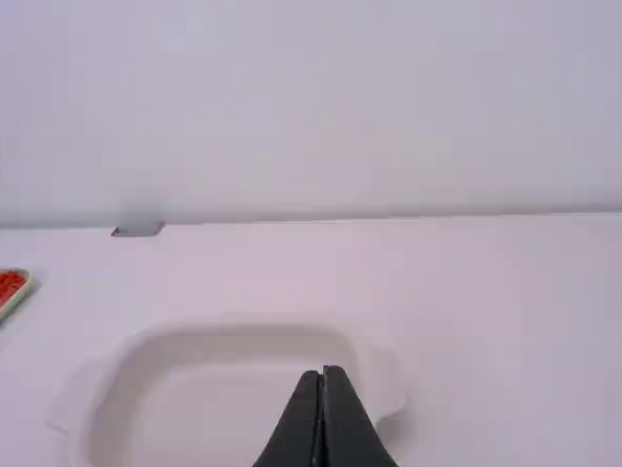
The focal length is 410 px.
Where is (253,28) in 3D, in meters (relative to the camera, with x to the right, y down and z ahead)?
(-0.068, -0.243, 0.492)

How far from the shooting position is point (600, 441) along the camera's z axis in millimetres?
280

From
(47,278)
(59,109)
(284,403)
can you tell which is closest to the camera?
(284,403)

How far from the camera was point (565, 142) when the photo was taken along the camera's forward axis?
55.2 cm

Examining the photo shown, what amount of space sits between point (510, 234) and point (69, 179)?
0.608 metres

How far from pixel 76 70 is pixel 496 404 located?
0.582 metres

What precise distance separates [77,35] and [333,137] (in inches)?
13.04

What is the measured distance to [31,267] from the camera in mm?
500

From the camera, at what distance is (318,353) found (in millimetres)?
345

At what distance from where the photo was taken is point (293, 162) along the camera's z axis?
0.568m

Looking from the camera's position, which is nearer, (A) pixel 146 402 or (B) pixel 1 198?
(A) pixel 146 402

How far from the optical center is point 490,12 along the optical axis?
1.574 ft

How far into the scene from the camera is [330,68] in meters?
0.511

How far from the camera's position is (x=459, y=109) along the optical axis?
53.3cm

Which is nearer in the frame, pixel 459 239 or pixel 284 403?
pixel 284 403

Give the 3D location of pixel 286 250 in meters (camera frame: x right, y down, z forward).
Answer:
(-0.030, 0.022, 0.514)

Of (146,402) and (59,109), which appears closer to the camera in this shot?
(146,402)

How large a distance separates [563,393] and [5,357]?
0.481 metres

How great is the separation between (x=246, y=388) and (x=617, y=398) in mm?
293

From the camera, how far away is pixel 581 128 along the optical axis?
0.542m

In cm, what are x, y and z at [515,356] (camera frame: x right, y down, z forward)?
(17.9, 10.8, 35.1)

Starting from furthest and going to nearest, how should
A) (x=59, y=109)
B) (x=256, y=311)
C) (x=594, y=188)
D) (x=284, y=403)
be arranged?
1. (x=594, y=188)
2. (x=59, y=109)
3. (x=256, y=311)
4. (x=284, y=403)

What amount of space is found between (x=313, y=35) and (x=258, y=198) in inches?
8.89
